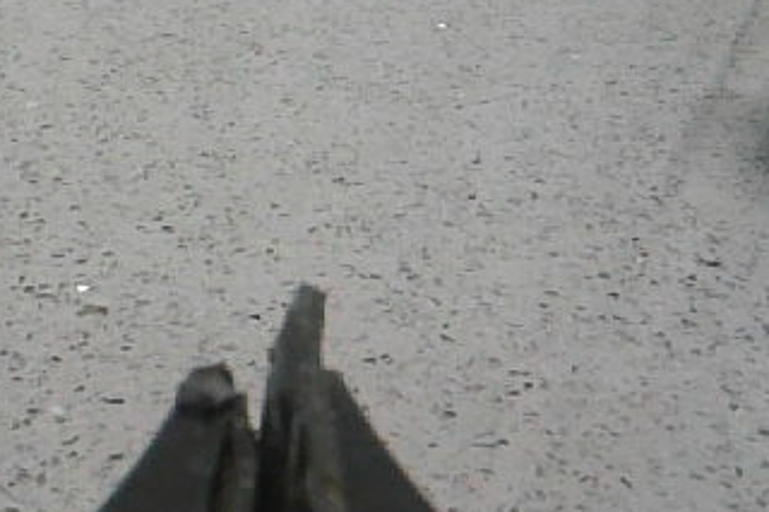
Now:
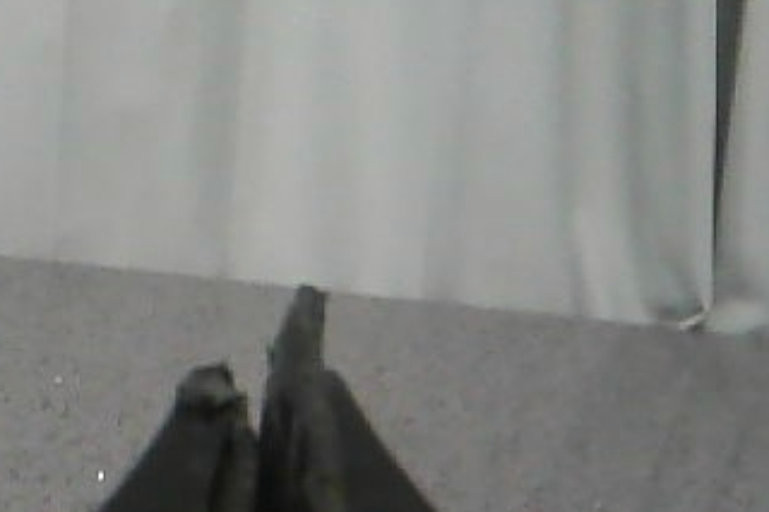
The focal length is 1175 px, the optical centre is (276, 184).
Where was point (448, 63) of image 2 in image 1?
out of view
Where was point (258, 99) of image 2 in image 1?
out of view
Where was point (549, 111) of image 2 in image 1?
out of view
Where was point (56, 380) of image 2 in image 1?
out of view
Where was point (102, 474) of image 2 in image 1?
out of view
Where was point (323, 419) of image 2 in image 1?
on the gripper
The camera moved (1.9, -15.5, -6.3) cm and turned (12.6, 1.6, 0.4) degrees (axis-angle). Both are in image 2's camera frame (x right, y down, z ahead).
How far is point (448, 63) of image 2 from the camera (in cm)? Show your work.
Same point in image 1: out of view, so can't triangulate
Estimated depth ≈ 79.0 cm
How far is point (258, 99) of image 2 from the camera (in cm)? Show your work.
Same point in image 1: out of view, so can't triangulate
Estimated depth ≈ 81.2 cm
